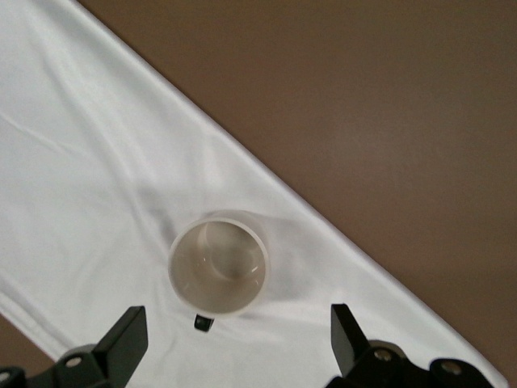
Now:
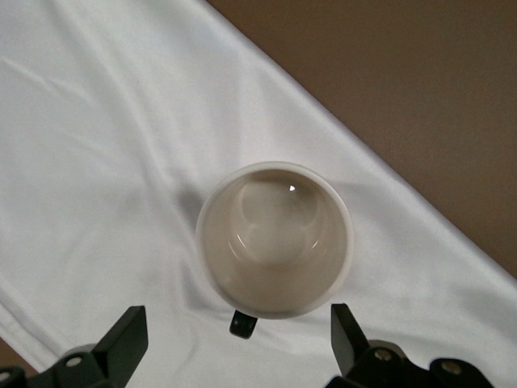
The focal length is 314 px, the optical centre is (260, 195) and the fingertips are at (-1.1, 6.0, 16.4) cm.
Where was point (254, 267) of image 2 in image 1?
[215, 281]
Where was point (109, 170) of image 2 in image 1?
[107, 210]
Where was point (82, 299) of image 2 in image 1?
[89, 307]
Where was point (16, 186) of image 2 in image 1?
[36, 222]
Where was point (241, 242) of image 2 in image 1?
[206, 263]
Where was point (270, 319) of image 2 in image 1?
[222, 319]
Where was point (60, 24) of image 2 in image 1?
[68, 103]
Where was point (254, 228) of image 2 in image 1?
[215, 253]
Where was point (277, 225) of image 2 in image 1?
[232, 250]
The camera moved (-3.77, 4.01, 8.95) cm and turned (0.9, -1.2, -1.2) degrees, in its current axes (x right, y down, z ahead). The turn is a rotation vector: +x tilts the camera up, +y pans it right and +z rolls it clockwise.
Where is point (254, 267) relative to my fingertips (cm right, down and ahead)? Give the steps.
In image 1: (215, 281)
Lens distortion: small
Corrected for the turn = (215, 281) rotated by (-0.9, 1.2, 1.2) degrees = (220, 285)
Disparity in x = 220 - 254 = -34 px
Pixels from centre = 220 - 260 = -40 px
Depth = (focal length · move right - pixels from centre · move ahead) / disparity = (314 · (-3.77) - (-40) · 8.95) / (-34) = (-1183.78 - (-358)) / (-34) = -825.78 / (-34) = 24.3 cm
Right of the camera = (x - centre x) · depth / focal length = (254 - 260) · 24.3 / 314 = -0.5 cm
Down from the camera = (y - centre y) · depth / focal length = (267 - 195) · 24.3 / 314 = 5.6 cm
Offset = (right, down, depth) - fingertips = (-0.5, 5.6, 24.3) - (-1.1, 6.0, 16.4) = (0.6, -0.4, 7.9) cm
Between the fingers? no
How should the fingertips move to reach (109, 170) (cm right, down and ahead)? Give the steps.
In image 1: (107, 210)
Lens distortion: small
Corrected for the turn = (107, 210) rotated by (-0.9, 1.2, 1.2) degrees = (115, 212)
Disparity in y = 212 - 170 = 42 px
Pixels from centre = 212 - 195 = 17 px
Depth = (focal length · move down - pixels from centre · move ahead) / disparity = (314 · 4.01 - 17 · 8.95) / 42 = (1259.14 - 152.15) / 42 = 1106.99 / 42 = 26.4 cm
Right of the camera = (x - centre x) · depth / focal length = (109 - 260) · 26.4 / 314 = -12.7 cm
Down from the camera = (y - centre y) · depth / focal length = (170 - 195) · 26.4 / 314 = -2.1 cm
Offset = (right, down, depth) - fingertips = (-12.7, -2.1, 26.4) - (-1.1, 6.0, 16.4) = (-11.6, -8.1, 10.0) cm
Between the fingers? no
